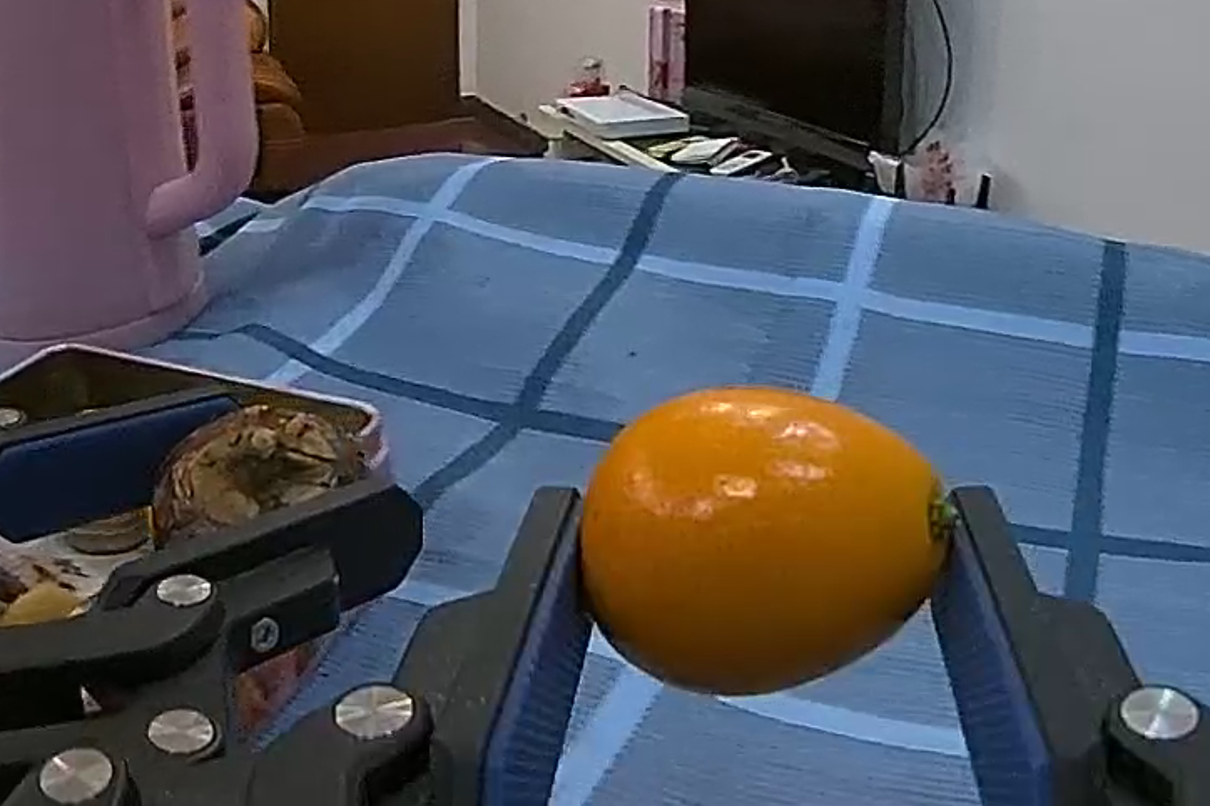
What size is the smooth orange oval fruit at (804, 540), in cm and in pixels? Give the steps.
Actual size ≈ 3.9 cm
Edge pixels: (580, 540), (946, 540)
Apparent size = 946 - 580 = 366 px
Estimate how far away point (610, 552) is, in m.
0.105
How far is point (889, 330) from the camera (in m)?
0.411
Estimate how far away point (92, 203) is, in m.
0.393
